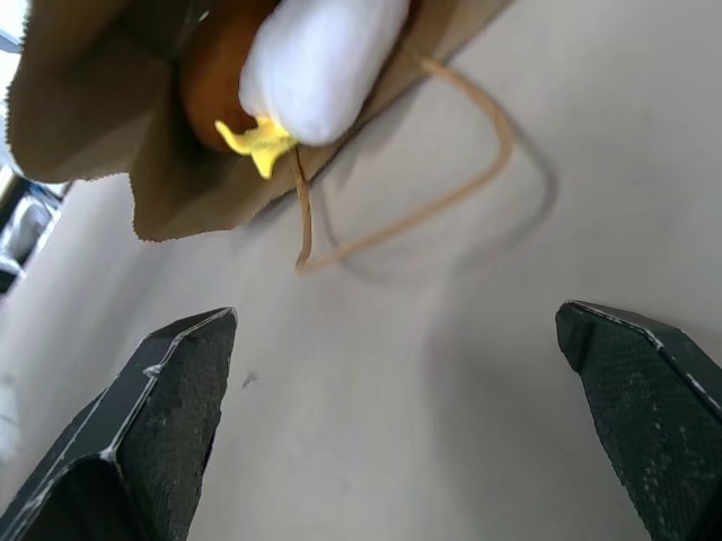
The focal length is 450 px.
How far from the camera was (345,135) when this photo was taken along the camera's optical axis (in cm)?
19.1

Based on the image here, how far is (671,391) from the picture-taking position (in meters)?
0.066

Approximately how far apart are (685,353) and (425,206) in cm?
9.0

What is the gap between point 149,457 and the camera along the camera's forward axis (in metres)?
0.061

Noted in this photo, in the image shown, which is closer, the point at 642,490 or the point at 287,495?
the point at 642,490

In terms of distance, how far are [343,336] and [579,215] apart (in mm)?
80

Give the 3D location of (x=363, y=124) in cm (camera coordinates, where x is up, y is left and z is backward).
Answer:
(6.3, -0.4, -19.1)

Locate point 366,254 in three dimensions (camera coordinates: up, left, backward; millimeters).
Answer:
(6, -4, -158)

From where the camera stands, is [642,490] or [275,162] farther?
[275,162]

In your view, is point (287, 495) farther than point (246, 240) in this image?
No

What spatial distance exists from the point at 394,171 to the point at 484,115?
37 mm

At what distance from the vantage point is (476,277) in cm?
12.4

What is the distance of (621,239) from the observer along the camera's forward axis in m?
0.103

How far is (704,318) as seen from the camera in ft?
0.296

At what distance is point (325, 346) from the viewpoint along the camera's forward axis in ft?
0.502

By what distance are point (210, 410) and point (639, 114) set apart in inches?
4.78

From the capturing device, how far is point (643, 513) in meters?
0.072
